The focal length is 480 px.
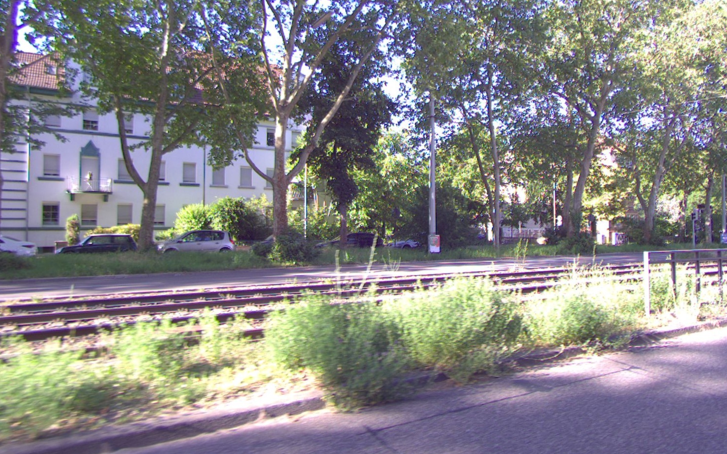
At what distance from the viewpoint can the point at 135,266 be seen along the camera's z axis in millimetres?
17344

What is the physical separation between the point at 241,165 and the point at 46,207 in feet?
48.5

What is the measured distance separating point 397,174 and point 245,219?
1382 centimetres

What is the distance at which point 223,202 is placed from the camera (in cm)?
3510

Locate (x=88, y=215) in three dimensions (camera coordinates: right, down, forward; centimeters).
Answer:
(-1984, -81, 3551)

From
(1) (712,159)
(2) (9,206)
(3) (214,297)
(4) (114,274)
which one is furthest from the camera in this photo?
(1) (712,159)

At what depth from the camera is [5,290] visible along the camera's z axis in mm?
10912

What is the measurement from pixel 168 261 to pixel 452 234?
16.7 m

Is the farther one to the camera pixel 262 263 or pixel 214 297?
pixel 262 263

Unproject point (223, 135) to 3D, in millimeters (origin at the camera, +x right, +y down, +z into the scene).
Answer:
(-8077, -5123, 28208)

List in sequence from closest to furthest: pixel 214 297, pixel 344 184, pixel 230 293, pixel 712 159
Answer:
pixel 214 297, pixel 230 293, pixel 344 184, pixel 712 159

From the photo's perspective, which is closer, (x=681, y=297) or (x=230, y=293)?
(x=681, y=297)

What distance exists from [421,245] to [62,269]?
17319mm

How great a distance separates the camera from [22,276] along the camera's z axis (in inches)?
612

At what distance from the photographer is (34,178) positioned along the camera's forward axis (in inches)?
1324

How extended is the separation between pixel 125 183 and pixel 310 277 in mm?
28494

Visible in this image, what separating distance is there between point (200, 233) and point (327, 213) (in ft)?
64.3

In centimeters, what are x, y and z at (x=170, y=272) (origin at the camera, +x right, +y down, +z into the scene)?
(-638, 144, 1631)

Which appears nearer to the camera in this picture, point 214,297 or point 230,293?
point 214,297

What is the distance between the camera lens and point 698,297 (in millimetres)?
7524

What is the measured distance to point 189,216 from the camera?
3634 cm

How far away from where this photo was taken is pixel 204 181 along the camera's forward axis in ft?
129

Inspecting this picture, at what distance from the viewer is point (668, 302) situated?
7.02 metres
